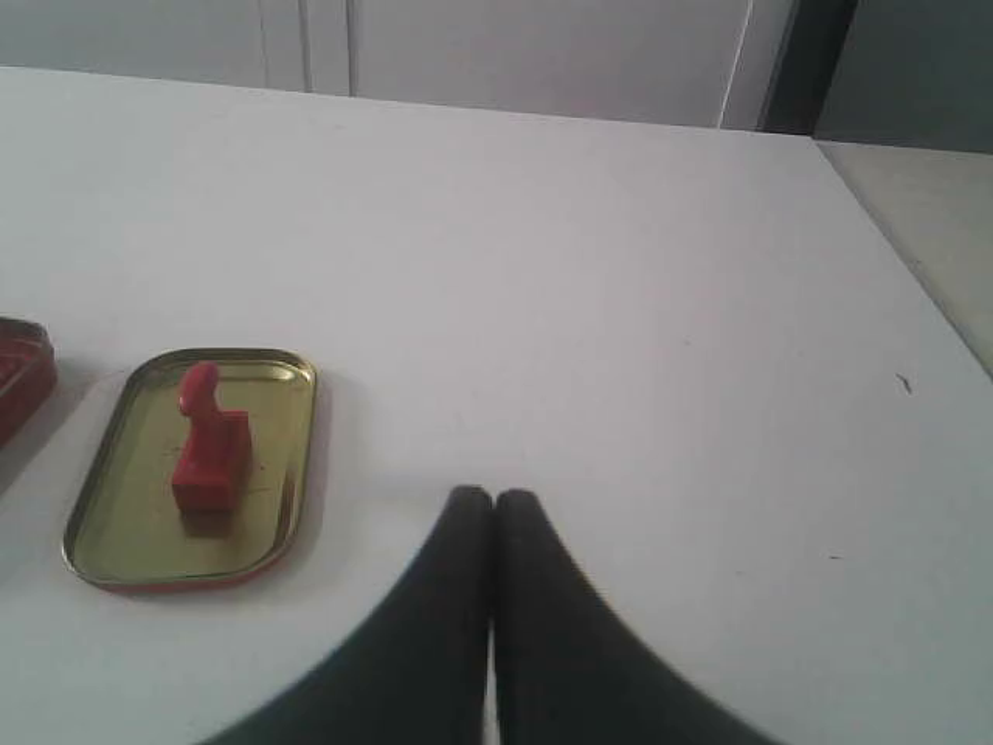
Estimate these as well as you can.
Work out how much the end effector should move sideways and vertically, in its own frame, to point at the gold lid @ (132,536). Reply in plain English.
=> To line the gripper up with the gold lid @ (132,536) in its own frame, it should move 5.7 in left and 4.3 in down.
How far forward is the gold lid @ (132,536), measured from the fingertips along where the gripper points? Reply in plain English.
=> The gold lid lies ahead of the gripper tips, along the gripper axis, by 6.4 in.
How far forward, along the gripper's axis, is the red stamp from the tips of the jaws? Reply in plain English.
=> Moving straight along its axis, the tool tip reaches the level of the red stamp after 7.2 in.
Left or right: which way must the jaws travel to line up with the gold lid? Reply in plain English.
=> Measured against the claw, the gold lid lies left.
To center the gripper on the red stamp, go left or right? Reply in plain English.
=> To grasp the red stamp, the jaws have to slide left.
